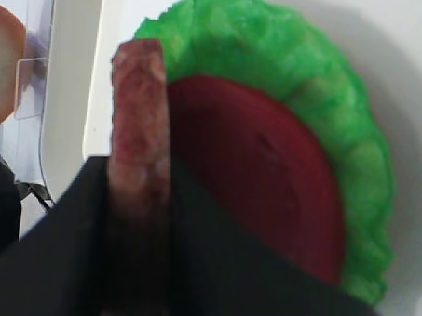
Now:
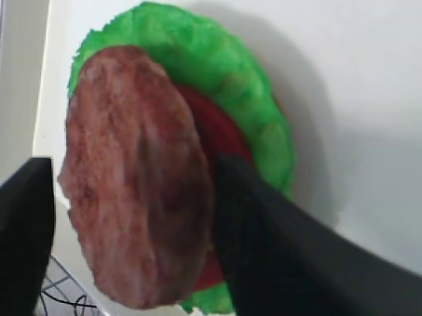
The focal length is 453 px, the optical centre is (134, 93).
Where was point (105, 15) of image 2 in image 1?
[164, 1]
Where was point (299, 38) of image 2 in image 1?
[403, 34]
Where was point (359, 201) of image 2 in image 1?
out of view
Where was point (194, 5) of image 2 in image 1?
out of view
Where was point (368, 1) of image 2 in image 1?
out of view
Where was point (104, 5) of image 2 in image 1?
out of view
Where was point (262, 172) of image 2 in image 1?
[347, 200]
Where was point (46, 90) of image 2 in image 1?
[98, 81]
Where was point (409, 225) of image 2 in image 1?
out of view
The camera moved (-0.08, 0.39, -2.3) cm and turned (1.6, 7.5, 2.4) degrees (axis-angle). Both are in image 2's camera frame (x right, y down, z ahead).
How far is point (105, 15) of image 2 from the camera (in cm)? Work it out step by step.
Match in image 1: (164, 1)
Lens distortion: small
Corrected for the turn = (164, 1) rotated by (-1.6, -7.5, -2.4) degrees = (101, 14)
Parallax in x = 101 − 105 = -4 px, too small to triangulate
Depth ≈ 23.1 cm
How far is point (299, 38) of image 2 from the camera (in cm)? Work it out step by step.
Match in image 1: (403, 34)
Lens distortion: small
Corrected for the turn = (403, 34) rotated by (-1.6, -7.5, -2.4) degrees = (325, 41)
Parallax in x = 325 − 299 = 26 px
Pixels from centre = 325 − 134 = 191 px
Depth = (focal length × move right − pixels from centre × move ahead) / parallax = (453 × (-0.08) − 191 × (-2.3)) / 26 = (-36.24 − (-439.3)) / 26 = 403.06 / 26 = 15.5 cm
